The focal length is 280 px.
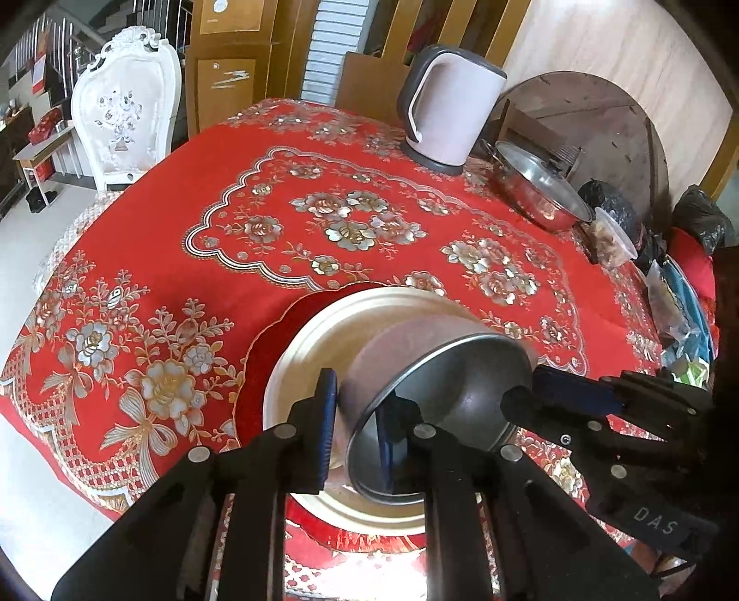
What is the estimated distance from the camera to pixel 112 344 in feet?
0.628

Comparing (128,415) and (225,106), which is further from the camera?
(225,106)

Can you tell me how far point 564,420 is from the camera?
8.8 cm

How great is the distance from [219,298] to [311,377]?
0.152m

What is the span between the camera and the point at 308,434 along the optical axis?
82 millimetres

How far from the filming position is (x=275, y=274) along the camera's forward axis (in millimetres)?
276

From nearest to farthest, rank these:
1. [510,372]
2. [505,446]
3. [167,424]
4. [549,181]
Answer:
1. [505,446]
2. [510,372]
3. [167,424]
4. [549,181]

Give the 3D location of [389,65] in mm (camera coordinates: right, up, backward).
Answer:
(122, 842, -747)

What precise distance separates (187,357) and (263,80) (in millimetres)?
1073

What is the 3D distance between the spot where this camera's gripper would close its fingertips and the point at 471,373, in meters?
0.062

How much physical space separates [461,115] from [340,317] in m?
0.457

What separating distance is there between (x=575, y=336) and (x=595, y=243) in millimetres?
358

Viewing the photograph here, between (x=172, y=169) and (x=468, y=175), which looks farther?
(x=468, y=175)

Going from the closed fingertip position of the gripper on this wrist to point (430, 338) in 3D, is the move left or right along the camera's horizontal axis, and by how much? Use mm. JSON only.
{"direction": "right", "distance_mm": 28}

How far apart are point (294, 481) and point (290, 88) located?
1227mm

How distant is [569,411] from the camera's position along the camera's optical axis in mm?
89

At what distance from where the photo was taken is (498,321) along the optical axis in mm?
309

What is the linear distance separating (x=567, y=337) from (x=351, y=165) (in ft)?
1.409

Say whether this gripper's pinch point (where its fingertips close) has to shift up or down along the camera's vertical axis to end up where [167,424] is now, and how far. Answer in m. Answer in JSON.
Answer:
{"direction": "down", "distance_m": 0.061}

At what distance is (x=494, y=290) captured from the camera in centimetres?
33.8

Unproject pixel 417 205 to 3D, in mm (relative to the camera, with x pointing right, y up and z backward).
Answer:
(92, 146, -401)

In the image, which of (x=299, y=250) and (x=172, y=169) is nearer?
(x=299, y=250)

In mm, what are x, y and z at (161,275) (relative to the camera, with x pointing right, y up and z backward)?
(-199, 29, -244)

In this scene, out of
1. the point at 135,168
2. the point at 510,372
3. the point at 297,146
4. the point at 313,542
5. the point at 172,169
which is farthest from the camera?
the point at 135,168

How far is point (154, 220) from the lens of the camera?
0.281 metres

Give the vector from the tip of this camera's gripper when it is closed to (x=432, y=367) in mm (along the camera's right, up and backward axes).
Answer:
(39, 2, -7)

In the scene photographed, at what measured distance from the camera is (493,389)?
0.136m
